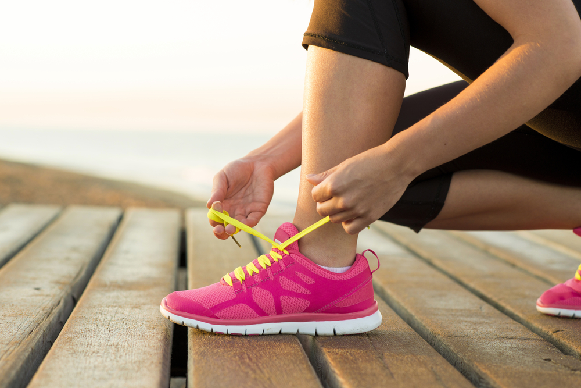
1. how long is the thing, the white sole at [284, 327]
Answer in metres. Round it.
0.26 m
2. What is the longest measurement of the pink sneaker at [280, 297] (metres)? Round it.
0.26 m
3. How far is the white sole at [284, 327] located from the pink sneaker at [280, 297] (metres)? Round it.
0.04 m
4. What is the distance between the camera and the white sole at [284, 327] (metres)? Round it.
0.82 m
